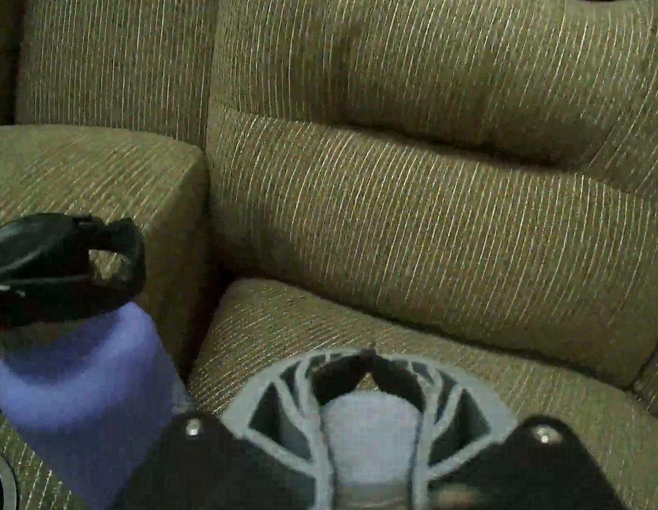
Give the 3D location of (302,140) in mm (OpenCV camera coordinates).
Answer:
(-33, -133, 473)

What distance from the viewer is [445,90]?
40.3 centimetres

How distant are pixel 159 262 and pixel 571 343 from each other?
1.415ft

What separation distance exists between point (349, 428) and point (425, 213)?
1.186 ft

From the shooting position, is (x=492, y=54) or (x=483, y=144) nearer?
(x=492, y=54)

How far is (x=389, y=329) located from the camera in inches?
18.33

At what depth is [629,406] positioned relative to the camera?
0.41 metres

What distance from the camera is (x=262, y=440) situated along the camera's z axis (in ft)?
0.26

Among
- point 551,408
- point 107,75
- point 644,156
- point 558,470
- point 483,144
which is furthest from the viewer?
point 107,75

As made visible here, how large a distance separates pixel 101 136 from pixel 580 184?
1.693ft

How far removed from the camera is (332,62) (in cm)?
43.3

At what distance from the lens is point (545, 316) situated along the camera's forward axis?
41.2 centimetres

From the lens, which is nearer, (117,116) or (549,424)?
(549,424)

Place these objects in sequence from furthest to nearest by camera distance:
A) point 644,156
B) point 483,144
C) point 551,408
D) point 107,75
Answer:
point 107,75 → point 483,144 → point 551,408 → point 644,156

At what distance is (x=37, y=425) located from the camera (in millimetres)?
142

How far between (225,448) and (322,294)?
0.43 meters

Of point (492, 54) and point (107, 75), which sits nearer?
point (492, 54)

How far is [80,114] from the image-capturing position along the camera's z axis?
0.54m

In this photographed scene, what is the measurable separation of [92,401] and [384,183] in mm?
357

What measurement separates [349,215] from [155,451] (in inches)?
15.30

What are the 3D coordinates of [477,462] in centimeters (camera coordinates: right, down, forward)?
(2.7, 3.9, 7.2)

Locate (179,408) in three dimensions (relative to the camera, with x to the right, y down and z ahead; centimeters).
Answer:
(-6.9, 7.0, 18.6)

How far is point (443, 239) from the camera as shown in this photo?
42.3cm
